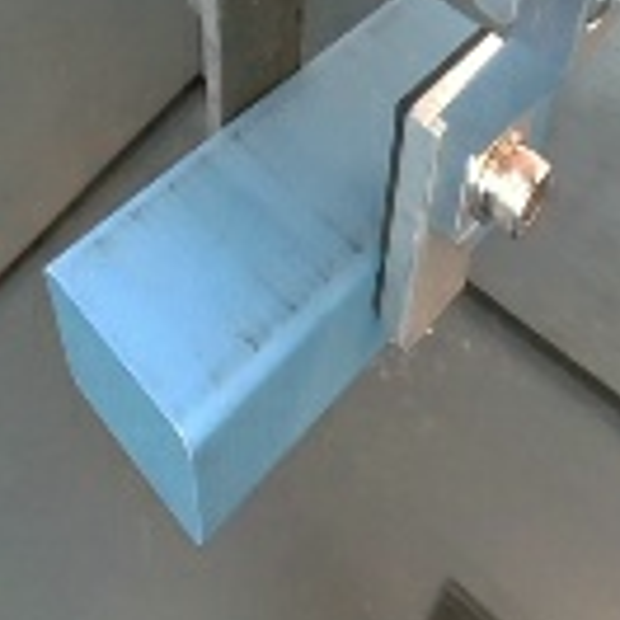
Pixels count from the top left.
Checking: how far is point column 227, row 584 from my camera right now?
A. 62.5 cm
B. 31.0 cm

B

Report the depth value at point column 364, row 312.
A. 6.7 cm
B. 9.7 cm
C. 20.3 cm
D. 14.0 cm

D

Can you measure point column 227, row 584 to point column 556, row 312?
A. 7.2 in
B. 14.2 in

A

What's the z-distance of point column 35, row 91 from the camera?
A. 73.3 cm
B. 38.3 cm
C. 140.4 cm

B

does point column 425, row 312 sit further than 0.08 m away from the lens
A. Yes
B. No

A

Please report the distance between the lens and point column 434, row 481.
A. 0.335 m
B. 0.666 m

A

